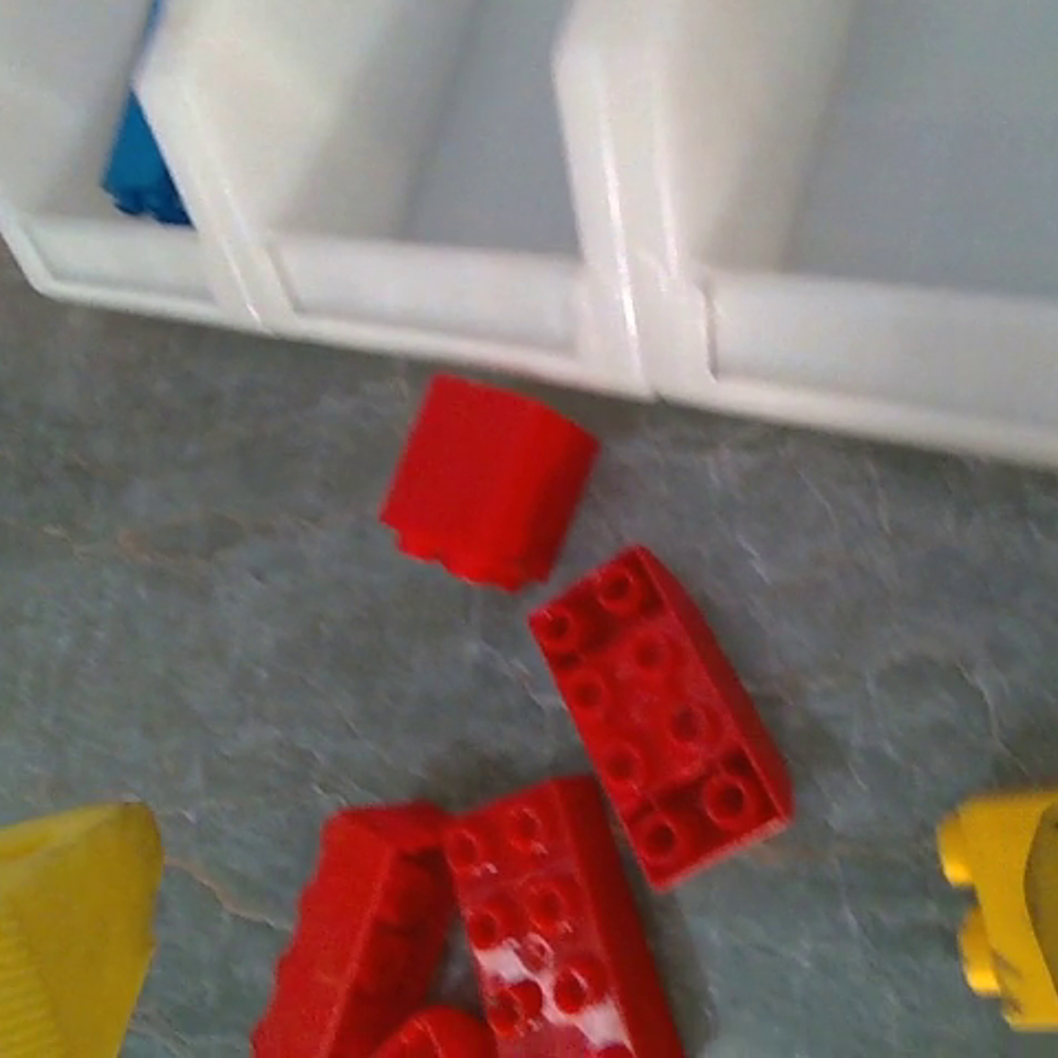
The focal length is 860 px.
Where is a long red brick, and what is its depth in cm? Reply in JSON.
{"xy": [660, 713], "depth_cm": 17.4}
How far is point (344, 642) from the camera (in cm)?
24.1
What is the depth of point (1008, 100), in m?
0.186
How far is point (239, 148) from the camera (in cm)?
20.7
